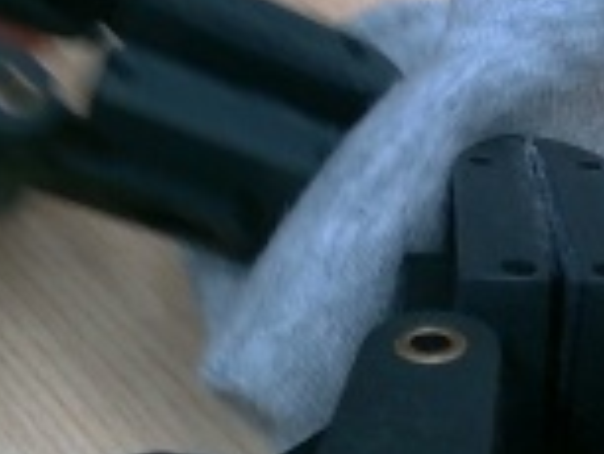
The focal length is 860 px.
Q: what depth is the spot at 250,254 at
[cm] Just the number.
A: 10.3
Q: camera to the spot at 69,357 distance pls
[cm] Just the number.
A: 14.7
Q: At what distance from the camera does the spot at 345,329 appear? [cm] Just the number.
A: 9.2
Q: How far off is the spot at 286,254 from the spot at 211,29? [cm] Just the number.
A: 2.6
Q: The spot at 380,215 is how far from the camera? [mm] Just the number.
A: 90
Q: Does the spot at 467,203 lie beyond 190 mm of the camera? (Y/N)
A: N
